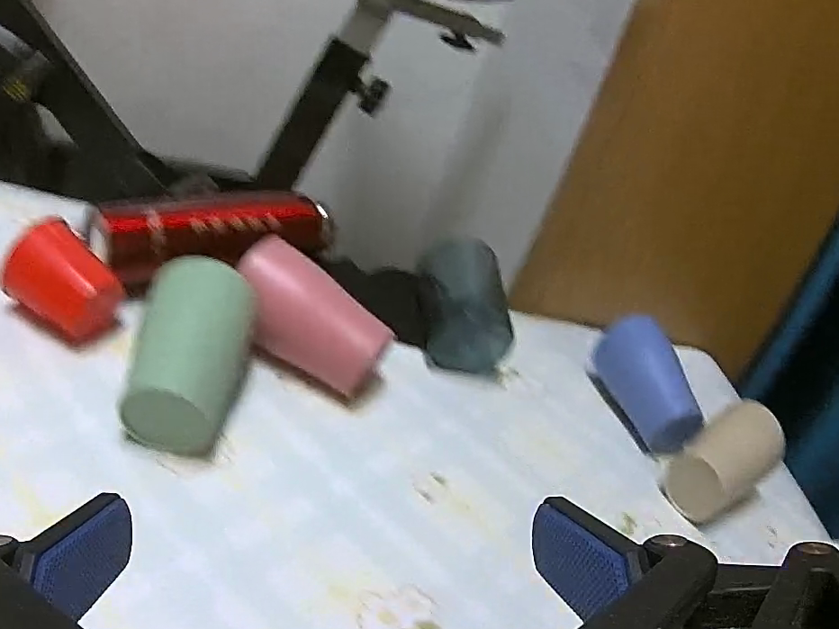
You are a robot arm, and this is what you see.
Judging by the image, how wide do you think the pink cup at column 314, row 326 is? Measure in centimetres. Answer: 6.1 centimetres
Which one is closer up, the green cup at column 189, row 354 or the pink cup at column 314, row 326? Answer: the green cup
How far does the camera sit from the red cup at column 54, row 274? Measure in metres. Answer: 0.386 metres
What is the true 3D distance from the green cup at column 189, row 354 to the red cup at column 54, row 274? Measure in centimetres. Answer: 10.9 centimetres
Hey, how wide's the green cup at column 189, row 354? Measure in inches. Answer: 2.5 inches
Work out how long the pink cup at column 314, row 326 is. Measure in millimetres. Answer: 109 millimetres
